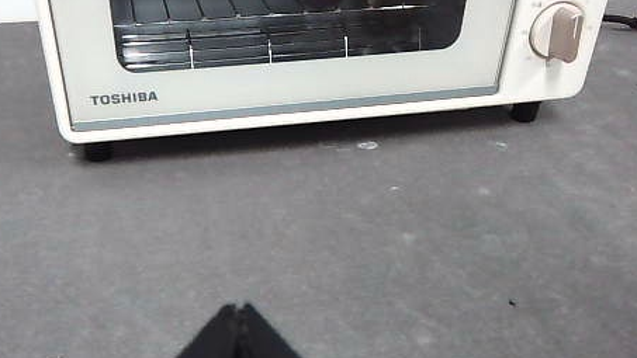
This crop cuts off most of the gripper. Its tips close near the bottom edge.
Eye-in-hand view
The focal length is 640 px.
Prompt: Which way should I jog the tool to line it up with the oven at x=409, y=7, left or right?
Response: right

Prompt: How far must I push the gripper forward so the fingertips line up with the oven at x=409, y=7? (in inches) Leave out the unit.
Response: 12.5

